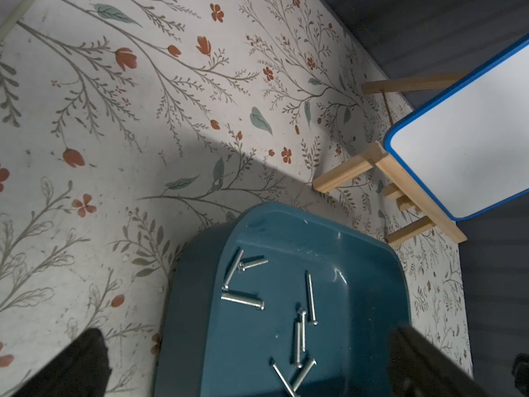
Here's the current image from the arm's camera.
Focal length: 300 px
(1) tool tip to the thin screw located at (294, 396), distance please
Report lengths in meters. A rough figure will do. Return JSON.
Solution: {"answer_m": 0.19}
